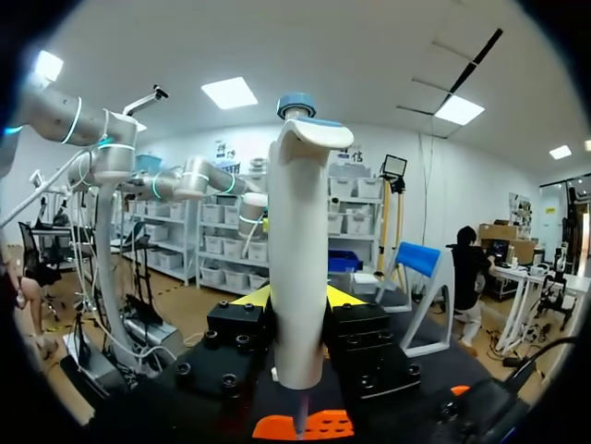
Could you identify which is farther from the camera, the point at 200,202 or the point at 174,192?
the point at 200,202

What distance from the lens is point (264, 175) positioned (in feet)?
7.55

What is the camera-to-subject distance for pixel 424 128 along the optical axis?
2377 millimetres

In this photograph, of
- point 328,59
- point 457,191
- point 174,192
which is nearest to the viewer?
point 174,192

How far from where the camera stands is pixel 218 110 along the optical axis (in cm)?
246.8

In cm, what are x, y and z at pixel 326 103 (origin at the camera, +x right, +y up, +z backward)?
(35.7, 148.9, -225.6)

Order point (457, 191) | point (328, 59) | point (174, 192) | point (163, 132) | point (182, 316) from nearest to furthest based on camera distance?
1. point (174, 192)
2. point (328, 59)
3. point (182, 316)
4. point (457, 191)
5. point (163, 132)

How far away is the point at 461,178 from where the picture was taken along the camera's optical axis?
2405mm

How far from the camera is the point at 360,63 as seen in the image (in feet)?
4.63

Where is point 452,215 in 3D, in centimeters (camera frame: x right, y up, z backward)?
(244.2, 0.0, -242.1)

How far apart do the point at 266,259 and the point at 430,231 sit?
7.934 feet

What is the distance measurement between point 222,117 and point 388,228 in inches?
120.87

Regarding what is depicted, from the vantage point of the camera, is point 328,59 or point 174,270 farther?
point 174,270

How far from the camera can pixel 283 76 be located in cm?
176.2

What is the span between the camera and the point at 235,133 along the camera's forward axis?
2966 millimetres

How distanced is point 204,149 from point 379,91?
291.5cm

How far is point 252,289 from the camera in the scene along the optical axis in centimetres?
233.9

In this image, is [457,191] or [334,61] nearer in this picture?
[334,61]

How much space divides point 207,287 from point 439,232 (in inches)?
141.95

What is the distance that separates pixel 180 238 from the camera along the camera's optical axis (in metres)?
2.99

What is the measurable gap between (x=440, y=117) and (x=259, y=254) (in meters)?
3.08

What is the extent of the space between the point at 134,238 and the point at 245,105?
2.22 meters

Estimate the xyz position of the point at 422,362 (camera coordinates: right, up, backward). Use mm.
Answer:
(288, -342, -289)
